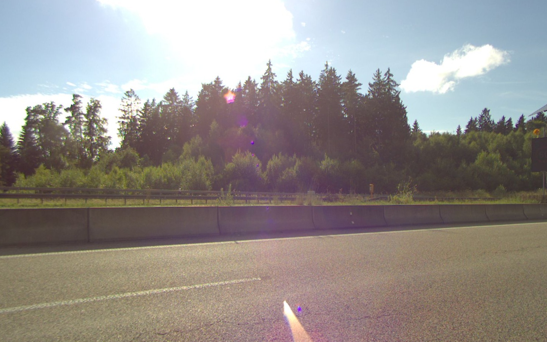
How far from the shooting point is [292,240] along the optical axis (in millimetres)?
9770

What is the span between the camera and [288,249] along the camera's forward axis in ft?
27.2

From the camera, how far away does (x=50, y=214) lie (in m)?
8.63

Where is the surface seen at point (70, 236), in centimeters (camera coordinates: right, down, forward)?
(-490, 151, 871)

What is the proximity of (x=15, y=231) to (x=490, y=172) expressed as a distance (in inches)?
3416

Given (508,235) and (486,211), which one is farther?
(486,211)

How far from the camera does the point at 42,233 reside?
8.39 m

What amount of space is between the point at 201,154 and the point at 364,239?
4778cm

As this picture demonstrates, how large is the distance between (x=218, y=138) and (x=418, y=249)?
2529 inches

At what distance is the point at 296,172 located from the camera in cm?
5436

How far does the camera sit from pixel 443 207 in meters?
16.7

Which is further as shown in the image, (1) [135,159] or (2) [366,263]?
(1) [135,159]

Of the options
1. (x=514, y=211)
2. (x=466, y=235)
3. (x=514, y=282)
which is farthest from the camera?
(x=514, y=211)

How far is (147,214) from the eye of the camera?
985cm

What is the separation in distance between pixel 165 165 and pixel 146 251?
1864 inches

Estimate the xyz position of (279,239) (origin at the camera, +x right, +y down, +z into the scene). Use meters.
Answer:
(0.14, 1.73, 9.62)

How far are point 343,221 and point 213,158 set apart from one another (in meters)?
55.3

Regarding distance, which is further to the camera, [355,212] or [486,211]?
[486,211]

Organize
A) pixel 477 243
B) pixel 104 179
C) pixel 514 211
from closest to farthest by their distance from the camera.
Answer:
pixel 477 243
pixel 514 211
pixel 104 179

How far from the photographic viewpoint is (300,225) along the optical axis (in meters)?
12.3

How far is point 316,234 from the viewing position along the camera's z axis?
11.0 m

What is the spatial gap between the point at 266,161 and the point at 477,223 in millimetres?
51548

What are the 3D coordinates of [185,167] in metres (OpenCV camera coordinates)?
(-11.41, -0.38, 47.60)
